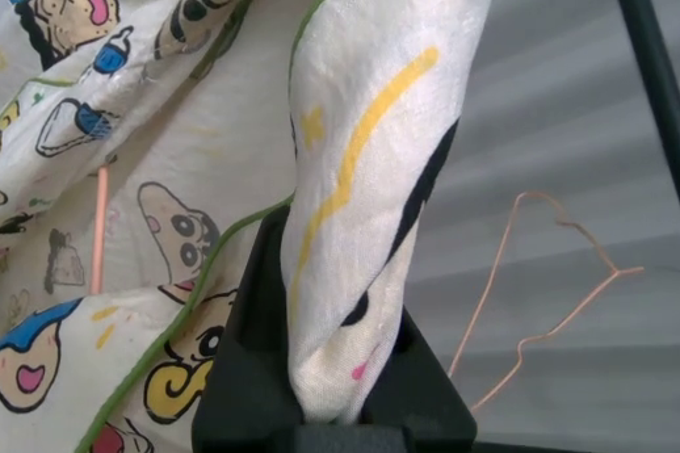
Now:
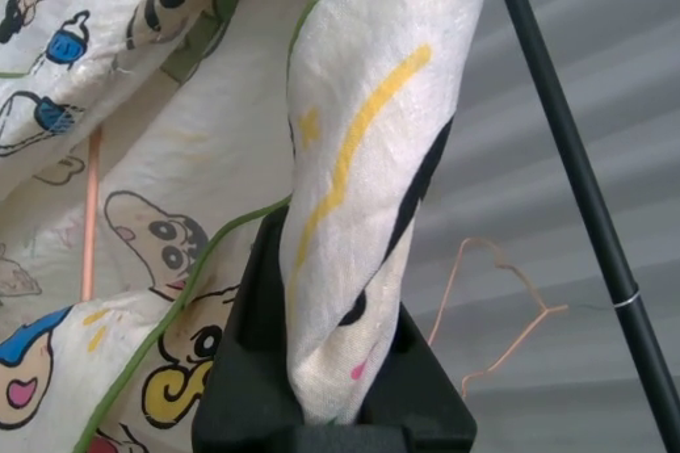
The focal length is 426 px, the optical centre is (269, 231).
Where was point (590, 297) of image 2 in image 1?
[668, 256]
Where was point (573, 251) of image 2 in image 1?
[648, 206]
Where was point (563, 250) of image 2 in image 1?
[637, 205]
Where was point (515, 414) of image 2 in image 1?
[573, 374]
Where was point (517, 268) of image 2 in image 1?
[583, 225]
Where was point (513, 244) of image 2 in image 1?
[579, 200]
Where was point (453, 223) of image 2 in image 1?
[512, 179]
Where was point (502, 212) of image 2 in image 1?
[567, 165]
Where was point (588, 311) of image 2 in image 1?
[663, 271]
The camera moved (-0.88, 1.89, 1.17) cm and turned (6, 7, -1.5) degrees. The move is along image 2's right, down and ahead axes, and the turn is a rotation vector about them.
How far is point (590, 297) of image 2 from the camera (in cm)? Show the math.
In image 1: (668, 256)
Lens distortion: too large to triangulate
Estimated depth: about 89.0 cm
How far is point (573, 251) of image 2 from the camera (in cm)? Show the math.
In image 1: (648, 206)
Lens distortion: too large to triangulate
Estimated depth: about 92.0 cm
